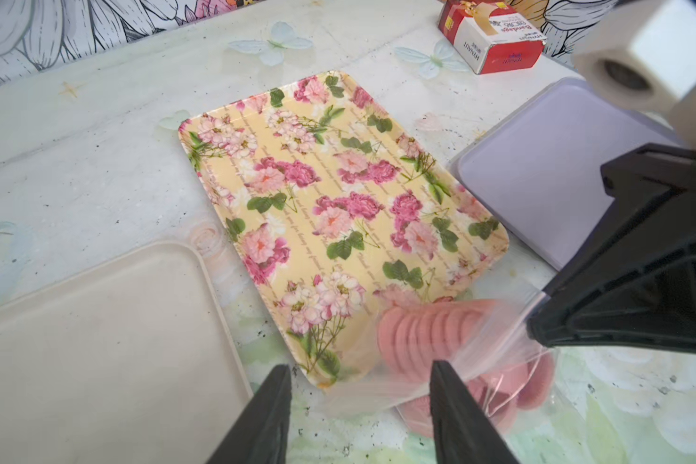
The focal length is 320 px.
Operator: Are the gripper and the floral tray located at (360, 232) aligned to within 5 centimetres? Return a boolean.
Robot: False
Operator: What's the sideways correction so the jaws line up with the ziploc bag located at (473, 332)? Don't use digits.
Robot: Right by five centimetres.
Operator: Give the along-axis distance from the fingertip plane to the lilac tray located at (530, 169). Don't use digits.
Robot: Twenty-eight centimetres.
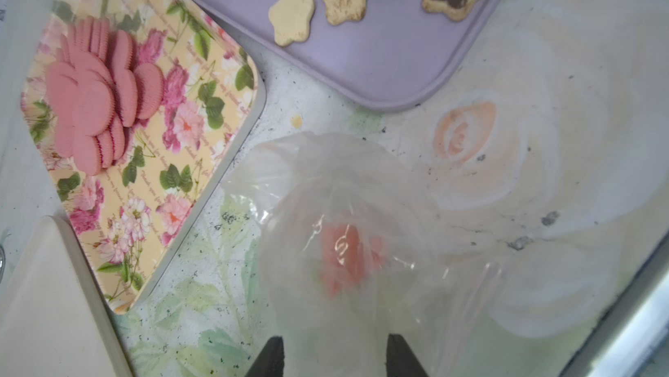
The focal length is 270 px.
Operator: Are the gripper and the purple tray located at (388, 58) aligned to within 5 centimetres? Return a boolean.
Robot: False
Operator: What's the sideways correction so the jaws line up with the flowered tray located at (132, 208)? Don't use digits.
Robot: Left by eighteen centimetres.
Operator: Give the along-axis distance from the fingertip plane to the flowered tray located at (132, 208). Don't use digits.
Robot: Fifteen centimetres.
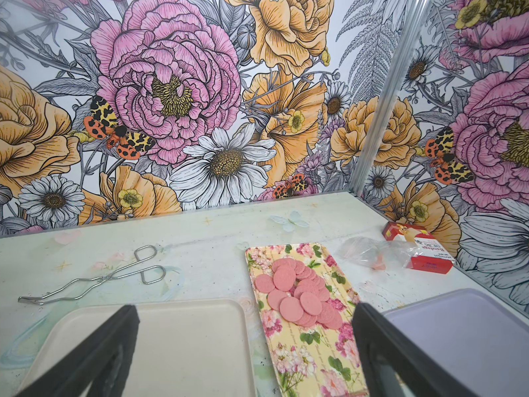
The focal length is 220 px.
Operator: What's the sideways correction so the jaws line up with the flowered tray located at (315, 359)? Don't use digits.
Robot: Right by eleven centimetres.
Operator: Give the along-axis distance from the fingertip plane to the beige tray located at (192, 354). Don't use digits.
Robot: Fourteen centimetres.
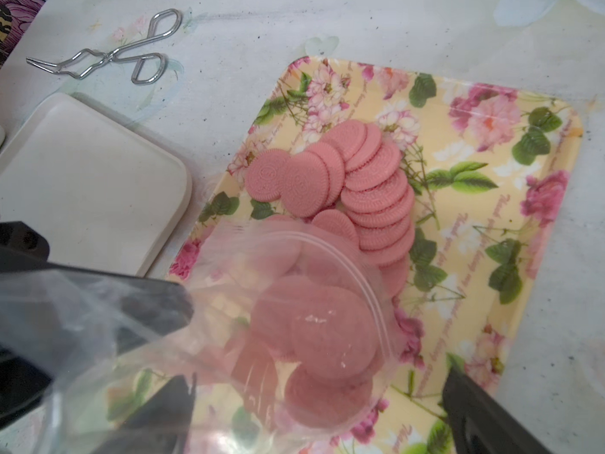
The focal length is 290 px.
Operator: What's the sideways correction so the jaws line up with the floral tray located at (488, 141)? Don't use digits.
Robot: Right by eleven centimetres.
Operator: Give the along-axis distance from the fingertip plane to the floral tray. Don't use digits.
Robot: Thirteen centimetres.
